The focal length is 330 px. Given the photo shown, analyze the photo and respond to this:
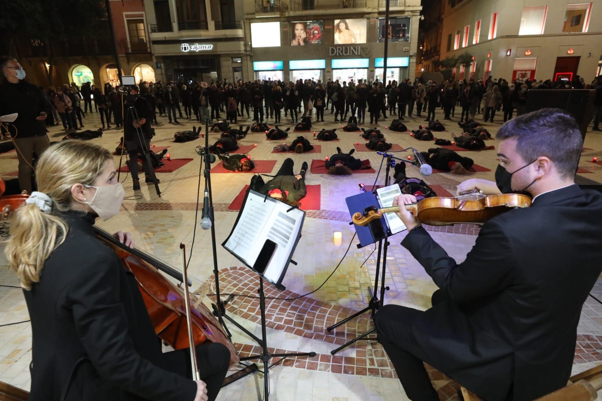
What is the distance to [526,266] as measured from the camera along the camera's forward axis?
1446mm

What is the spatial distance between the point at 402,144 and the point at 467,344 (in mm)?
10223

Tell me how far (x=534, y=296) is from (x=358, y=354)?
1804 mm

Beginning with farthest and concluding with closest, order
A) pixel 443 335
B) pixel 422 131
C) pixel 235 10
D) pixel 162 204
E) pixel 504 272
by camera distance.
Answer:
pixel 235 10 → pixel 422 131 → pixel 162 204 → pixel 443 335 → pixel 504 272

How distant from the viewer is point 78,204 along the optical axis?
5.17ft

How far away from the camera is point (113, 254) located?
1407 millimetres

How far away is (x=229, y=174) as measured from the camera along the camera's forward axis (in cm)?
838

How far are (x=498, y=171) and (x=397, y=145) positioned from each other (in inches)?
356

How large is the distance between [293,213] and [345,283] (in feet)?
6.67

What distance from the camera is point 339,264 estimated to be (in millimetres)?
4332

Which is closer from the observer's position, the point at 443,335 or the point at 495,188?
the point at 443,335

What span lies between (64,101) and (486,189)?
1600 cm

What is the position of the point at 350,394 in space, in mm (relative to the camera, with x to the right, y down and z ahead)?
(378, 1480, 2549)

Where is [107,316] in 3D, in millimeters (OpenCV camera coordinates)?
(-752, 450, 1302)

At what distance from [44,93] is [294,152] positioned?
9791mm

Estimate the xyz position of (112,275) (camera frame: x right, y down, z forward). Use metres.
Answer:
(-0.76, 0.30, 1.35)

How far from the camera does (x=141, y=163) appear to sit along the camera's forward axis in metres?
9.00

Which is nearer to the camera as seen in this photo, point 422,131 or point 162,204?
point 162,204

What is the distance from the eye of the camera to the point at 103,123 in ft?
51.6

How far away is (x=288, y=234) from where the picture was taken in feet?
7.23

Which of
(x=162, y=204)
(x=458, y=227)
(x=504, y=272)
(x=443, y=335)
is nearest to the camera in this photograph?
(x=504, y=272)

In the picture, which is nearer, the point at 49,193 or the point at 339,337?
the point at 49,193

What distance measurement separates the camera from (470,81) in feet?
54.0
